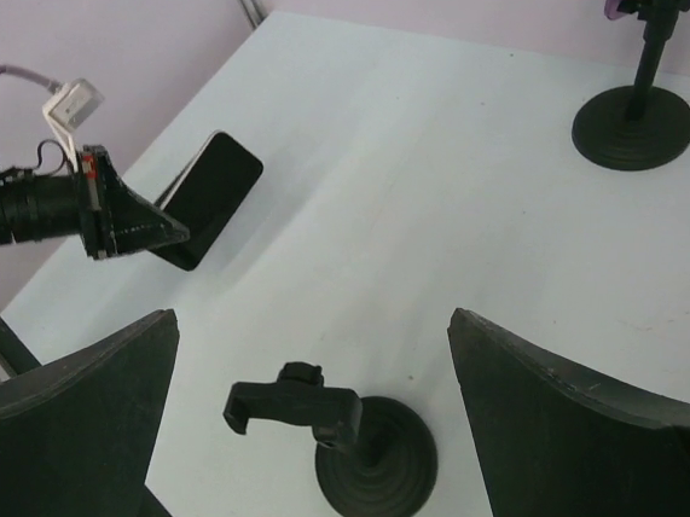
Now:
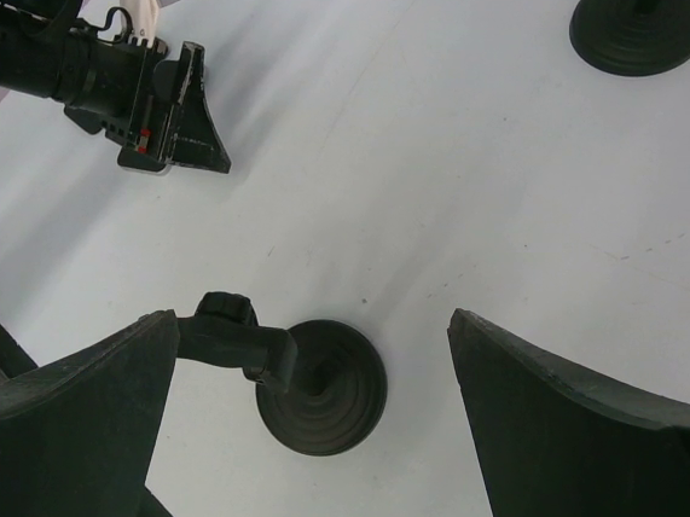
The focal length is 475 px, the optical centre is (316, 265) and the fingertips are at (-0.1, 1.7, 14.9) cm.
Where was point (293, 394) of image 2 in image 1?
[352, 461]
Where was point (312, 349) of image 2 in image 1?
[367, 422]
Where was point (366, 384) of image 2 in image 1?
[418, 457]
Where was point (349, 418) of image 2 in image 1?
[404, 489]
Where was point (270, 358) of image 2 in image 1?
[342, 412]
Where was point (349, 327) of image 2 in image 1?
[399, 403]
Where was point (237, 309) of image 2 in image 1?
[311, 375]
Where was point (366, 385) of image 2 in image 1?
[418, 458]
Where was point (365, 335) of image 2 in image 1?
[414, 409]
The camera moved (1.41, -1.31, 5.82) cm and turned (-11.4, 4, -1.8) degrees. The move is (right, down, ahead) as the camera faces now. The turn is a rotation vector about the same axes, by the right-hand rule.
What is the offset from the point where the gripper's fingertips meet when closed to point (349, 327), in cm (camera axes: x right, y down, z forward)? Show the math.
Same point in image 1: (399, 403)
Lens distortion: small
Without the rotation = (399, 403) rotated by (11.4, -4, 1.8) degrees = (360, 306)
Disparity in y = 306 - 327 = -21 px
Pixels from centre = 306 - 265 = 41 px
Depth = (focal length × move down - pixels from centre × move ahead) / disparity = (475 × (-1.31) - 41 × 5.82) / (-21) = (-622.25 - 238.62) / (-21) = -860.87 / (-21) = 41.0 cm
Right of the camera = (x - centre x) × depth / focal length = (349 - 316) × 41.0 / 475 = 2.8 cm
Down from the camera = (y - centre y) × depth / focal length = (327 - 265) × 41.0 / 475 = 5.4 cm
From the fingertips = (right, down, depth) - fingertips = (2.8, 5.4, 41.0) - (-0.1, 1.7, 14.9) = (2.9, 3.7, 26.1) cm
Would the fingertips close on that exact spot? no
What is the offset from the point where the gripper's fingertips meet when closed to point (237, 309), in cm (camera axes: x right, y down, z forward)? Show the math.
Same point in image 1: (311, 375)
Lens distortion: small
Without the rotation = (311, 375) rotated by (11.4, -4, 1.8) degrees = (276, 278)
Disparity in x = 276 - 237 = 39 px
Pixels from centre = 276 - 316 = -40 px
Depth = (focal length × move right - pixels from centre × move ahead) / disparity = (475 × 1.41 - (-40) × 5.82) / 39 = (669.75 - (-232.8)) / 39 = 902.55 / 39 = 23.1 cm
Right of the camera = (x - centre x) × depth / focal length = (237 - 316) × 23.1 / 475 = -3.8 cm
Down from the camera = (y - centre y) × depth / focal length = (309 - 265) × 23.1 / 475 = 2.1 cm
From the fingertips = (right, down, depth) - fingertips = (-3.8, 2.1, 23.1) - (-0.1, 1.7, 14.9) = (-3.7, 0.4, 8.2) cm
Would the fingertips close on that exact spot? no
